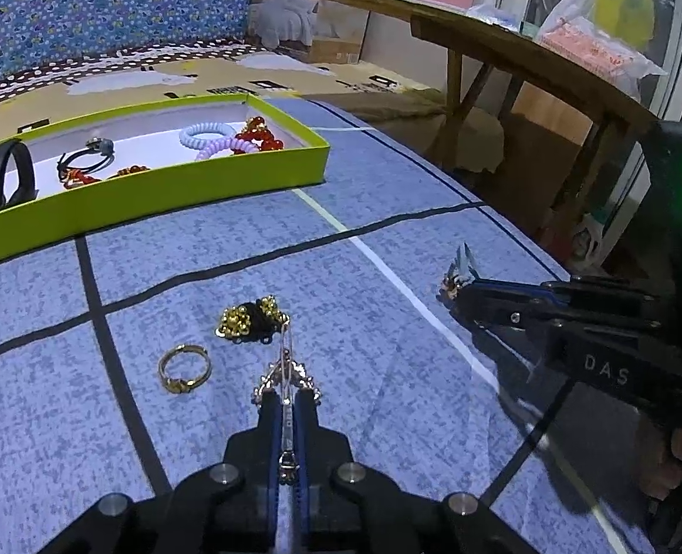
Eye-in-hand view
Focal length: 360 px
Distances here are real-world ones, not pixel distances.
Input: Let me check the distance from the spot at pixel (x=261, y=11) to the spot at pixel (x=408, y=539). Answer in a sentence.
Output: In the real scene, the spot at pixel (x=261, y=11) and the spot at pixel (x=408, y=539) are separated by 62.7 inches, point to point.
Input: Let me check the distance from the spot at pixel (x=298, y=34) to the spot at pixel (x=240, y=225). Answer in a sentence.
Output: In the real scene, the spot at pixel (x=298, y=34) and the spot at pixel (x=240, y=225) are separated by 48.9 inches, point to point.
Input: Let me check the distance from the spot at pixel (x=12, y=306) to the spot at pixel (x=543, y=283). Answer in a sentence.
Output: In the real scene, the spot at pixel (x=12, y=306) and the spot at pixel (x=543, y=283) are separated by 11.3 inches, point to point.
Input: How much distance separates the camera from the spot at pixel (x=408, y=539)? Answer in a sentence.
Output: From the viewpoint of this photo, the spot at pixel (x=408, y=539) is 2.0 inches away.
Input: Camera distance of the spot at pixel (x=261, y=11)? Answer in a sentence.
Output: The camera's distance to the spot at pixel (x=261, y=11) comes out to 45.0 inches.
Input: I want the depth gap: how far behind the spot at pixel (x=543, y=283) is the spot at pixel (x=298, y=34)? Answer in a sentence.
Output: The difference in camera distance, the spot at pixel (x=298, y=34) minus the spot at pixel (x=543, y=283), is 36.3 inches.
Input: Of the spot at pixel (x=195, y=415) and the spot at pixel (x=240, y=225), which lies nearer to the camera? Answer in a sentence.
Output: When the spot at pixel (x=195, y=415) and the spot at pixel (x=240, y=225) are compared by distance to the camera, the closer is the spot at pixel (x=195, y=415).
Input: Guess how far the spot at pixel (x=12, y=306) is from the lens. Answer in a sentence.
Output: The photo places the spot at pixel (x=12, y=306) at a depth of 5.0 inches.
